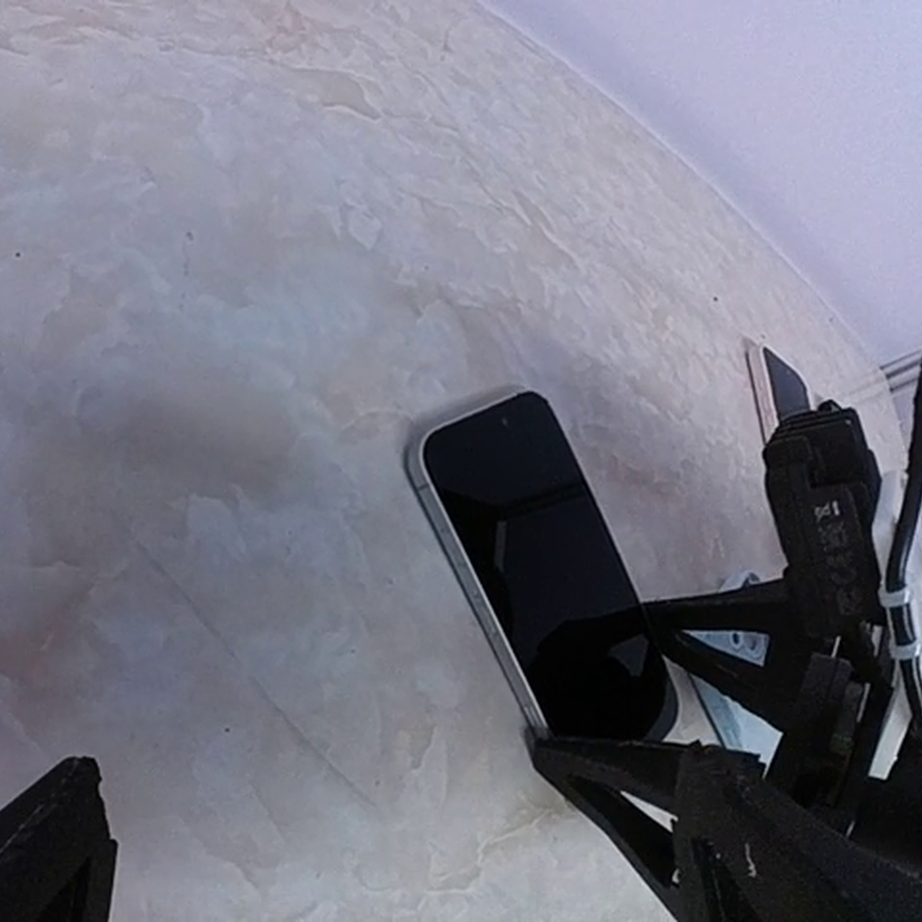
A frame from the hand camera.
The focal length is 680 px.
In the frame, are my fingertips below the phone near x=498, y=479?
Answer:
yep
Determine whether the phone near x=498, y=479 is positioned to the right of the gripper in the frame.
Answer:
yep
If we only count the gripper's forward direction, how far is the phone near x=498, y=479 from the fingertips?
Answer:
0.140 metres
